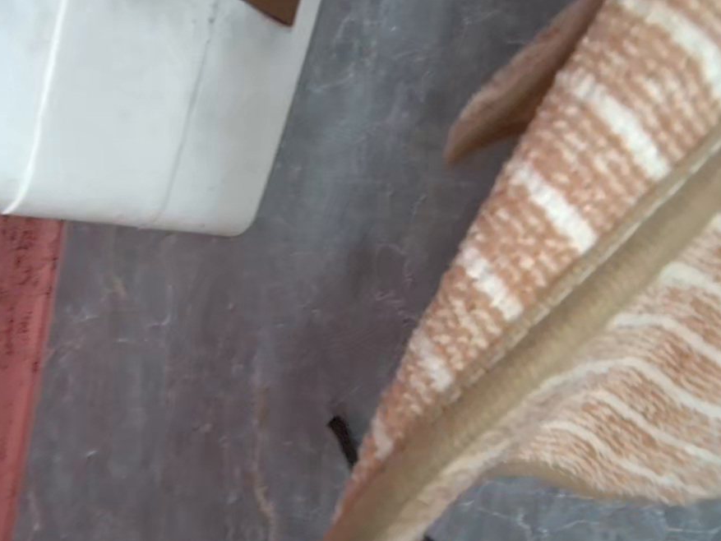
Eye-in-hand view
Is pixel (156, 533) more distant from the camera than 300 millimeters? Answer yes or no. yes
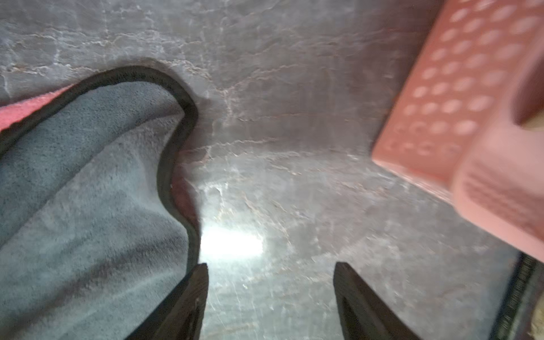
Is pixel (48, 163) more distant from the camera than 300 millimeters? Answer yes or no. no
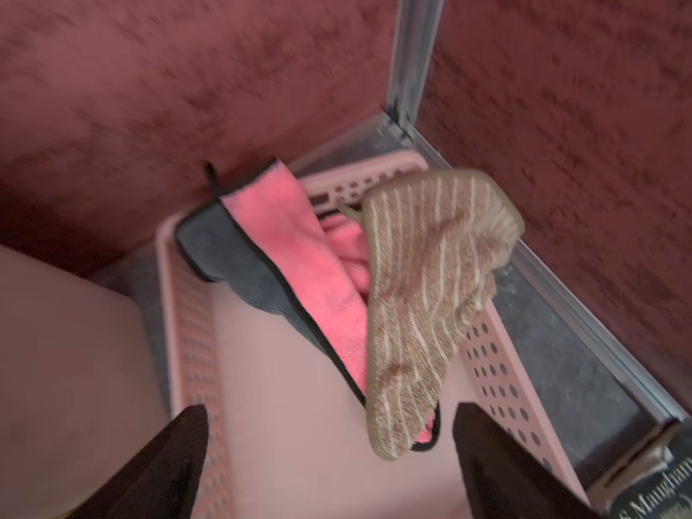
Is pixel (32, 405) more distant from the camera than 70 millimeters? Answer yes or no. yes
